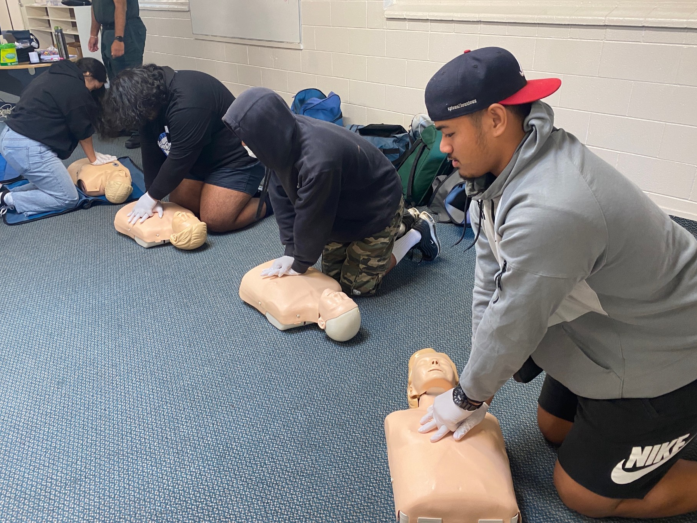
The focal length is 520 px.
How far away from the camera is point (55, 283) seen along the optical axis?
2.36 metres

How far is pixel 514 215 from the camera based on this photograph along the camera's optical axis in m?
0.94

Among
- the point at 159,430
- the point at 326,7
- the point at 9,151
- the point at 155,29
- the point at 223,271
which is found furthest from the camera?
the point at 155,29

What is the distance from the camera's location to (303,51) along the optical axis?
3721 millimetres

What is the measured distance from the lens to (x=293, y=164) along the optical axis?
1.86m

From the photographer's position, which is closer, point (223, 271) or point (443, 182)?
point (223, 271)

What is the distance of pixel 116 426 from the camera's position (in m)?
1.59

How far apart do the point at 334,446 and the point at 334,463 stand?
2.4 inches

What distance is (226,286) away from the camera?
2.31 m

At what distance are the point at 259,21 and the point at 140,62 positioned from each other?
3.08ft

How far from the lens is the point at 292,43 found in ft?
12.3

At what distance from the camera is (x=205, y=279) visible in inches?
93.8

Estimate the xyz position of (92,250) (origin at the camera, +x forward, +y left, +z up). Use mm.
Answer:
(2652, 1302, 55)

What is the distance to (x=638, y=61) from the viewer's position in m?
2.41

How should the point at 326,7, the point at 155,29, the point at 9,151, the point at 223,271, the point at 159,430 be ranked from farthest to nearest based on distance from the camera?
the point at 155,29 > the point at 326,7 > the point at 9,151 > the point at 223,271 > the point at 159,430

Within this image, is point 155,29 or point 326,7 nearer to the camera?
point 326,7

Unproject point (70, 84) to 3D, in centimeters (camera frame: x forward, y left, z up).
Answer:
(285, 152, 97)

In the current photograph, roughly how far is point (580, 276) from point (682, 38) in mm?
1965

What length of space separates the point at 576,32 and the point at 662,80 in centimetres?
46

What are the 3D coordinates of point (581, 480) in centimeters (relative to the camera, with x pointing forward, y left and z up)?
(123, -55, -52)

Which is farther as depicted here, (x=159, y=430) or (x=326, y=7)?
(x=326, y=7)

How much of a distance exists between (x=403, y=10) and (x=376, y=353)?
7.22 ft

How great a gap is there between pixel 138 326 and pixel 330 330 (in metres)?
0.78
